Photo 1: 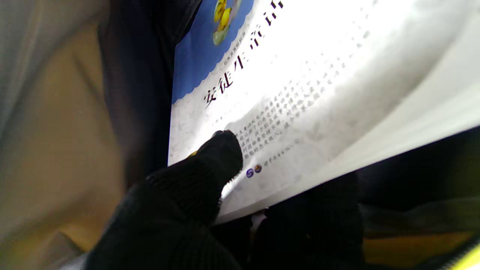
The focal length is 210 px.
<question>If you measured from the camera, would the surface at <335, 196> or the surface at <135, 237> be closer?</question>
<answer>the surface at <135, 237></answer>
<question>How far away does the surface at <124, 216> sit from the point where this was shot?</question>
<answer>approx. 6 cm</answer>
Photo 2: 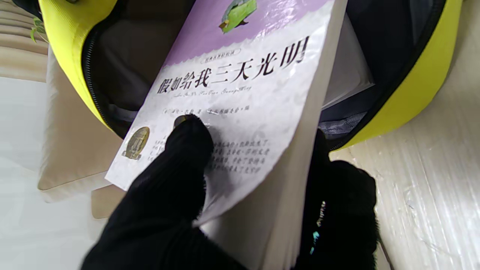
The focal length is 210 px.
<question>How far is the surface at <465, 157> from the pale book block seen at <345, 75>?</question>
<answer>approx. 10 cm</answer>
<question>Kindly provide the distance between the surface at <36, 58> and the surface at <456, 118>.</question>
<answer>approx. 72 cm</answer>
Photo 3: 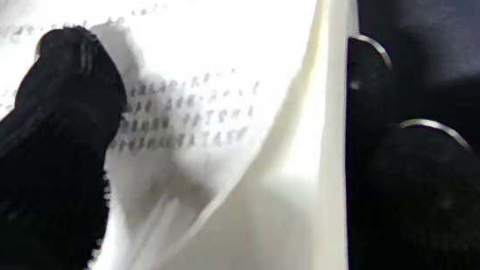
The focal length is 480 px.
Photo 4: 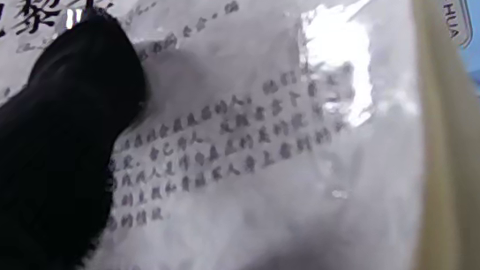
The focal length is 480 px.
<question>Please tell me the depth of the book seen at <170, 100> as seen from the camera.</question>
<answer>approx. 10 cm</answer>
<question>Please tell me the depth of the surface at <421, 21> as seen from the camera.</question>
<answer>approx. 9 cm</answer>
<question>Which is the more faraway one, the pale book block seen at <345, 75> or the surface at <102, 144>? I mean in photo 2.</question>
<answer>the surface at <102, 144></answer>
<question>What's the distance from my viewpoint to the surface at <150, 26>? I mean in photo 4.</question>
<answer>approx. 11 cm</answer>
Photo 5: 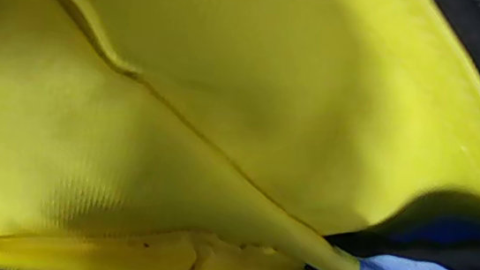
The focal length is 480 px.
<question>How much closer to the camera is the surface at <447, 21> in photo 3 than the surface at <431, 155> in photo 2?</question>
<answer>2 cm</answer>
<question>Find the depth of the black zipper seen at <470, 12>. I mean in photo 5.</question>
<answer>approx. 9 cm</answer>
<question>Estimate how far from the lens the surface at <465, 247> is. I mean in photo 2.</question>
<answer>approx. 14 cm</answer>
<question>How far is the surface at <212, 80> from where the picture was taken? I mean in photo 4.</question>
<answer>approx. 10 cm</answer>
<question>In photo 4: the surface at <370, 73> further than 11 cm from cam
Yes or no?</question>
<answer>no</answer>
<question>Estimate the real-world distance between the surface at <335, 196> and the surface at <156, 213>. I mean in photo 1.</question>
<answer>approx. 7 cm</answer>
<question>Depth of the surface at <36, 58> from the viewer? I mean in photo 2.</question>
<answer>approx. 47 cm</answer>
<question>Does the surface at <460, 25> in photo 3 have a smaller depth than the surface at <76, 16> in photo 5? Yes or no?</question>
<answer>no</answer>
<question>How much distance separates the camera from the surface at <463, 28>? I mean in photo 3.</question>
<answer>approx. 13 cm</answer>
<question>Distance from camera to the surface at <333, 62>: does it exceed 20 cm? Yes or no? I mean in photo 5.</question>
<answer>no</answer>
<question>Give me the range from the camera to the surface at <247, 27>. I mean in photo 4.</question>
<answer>approx. 10 cm</answer>
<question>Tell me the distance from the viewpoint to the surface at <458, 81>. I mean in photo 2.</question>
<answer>approx. 14 cm</answer>
